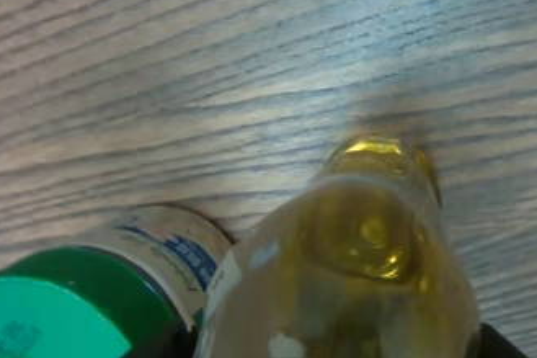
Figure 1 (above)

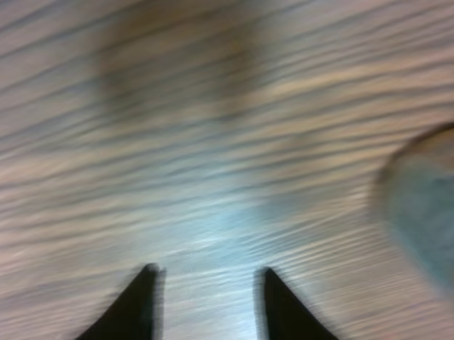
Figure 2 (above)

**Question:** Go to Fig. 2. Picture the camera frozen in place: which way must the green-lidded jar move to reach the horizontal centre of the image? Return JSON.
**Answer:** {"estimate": "left"}

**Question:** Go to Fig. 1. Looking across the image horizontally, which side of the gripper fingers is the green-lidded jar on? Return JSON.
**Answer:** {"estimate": "left"}

